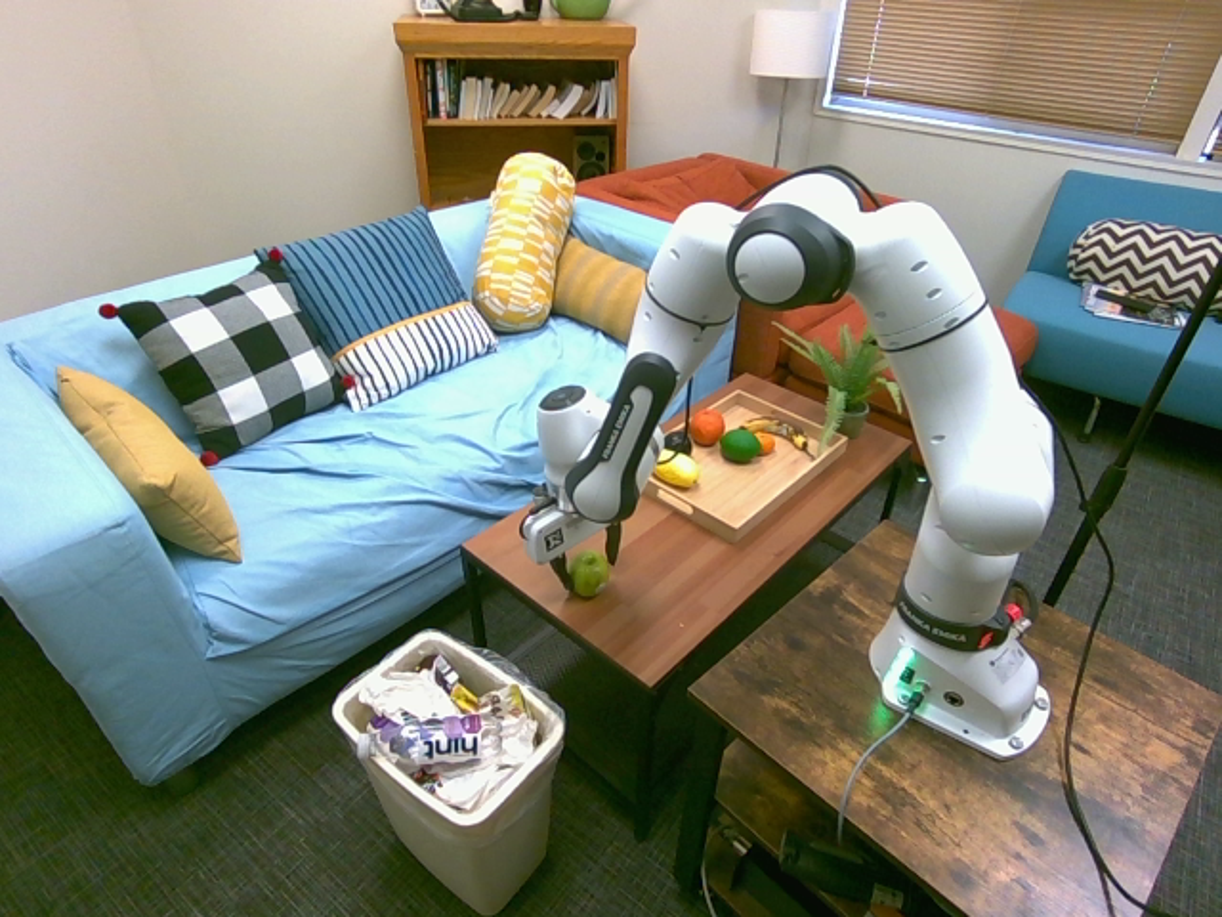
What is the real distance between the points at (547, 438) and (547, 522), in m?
0.136
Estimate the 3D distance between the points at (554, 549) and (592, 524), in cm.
7.3
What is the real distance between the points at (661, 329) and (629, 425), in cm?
12.1
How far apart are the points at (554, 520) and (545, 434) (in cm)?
14.3
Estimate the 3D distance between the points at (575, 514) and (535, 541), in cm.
7.2
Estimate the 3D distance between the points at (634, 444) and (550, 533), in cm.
26.7
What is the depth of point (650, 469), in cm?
101.5
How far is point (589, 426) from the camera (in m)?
1.049
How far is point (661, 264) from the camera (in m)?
0.872
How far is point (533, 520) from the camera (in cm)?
111.5
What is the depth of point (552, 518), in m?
1.119
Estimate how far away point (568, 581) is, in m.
1.207
